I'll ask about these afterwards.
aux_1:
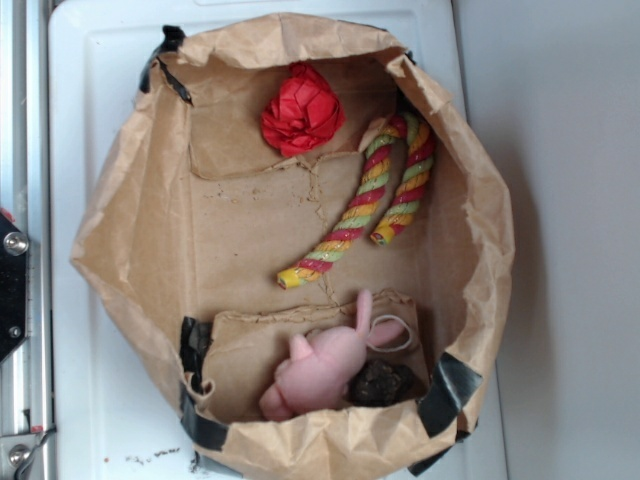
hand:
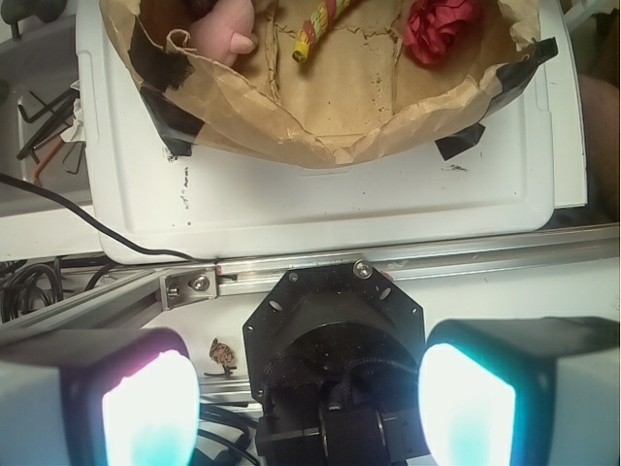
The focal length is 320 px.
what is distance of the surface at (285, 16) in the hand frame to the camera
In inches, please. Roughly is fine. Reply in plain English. The camera is separated from the surface at (285, 16) in the hand frame by 11 inches.
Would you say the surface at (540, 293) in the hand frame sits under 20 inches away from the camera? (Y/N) Y.
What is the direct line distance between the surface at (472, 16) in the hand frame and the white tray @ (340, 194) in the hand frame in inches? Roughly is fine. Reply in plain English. The straight-line distance between the surface at (472, 16) in the hand frame and the white tray @ (340, 194) in the hand frame is 7 inches.
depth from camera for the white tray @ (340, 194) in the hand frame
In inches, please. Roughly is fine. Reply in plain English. The white tray @ (340, 194) in the hand frame appears at a camera distance of 11 inches.
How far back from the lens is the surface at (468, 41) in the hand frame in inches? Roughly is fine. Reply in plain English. The distance from the camera to the surface at (468, 41) in the hand frame comes out to 10 inches.
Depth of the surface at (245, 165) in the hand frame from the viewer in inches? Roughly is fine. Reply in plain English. The camera is separated from the surface at (245, 165) in the hand frame by 11 inches.
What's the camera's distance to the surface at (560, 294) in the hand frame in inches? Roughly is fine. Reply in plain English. In camera coordinates, the surface at (560, 294) in the hand frame has a depth of 11 inches.
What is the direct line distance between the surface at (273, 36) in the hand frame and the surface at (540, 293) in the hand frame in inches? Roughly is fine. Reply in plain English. The straight-line distance between the surface at (273, 36) in the hand frame and the surface at (540, 293) in the hand frame is 14 inches.
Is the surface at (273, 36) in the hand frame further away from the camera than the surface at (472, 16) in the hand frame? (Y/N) Y.
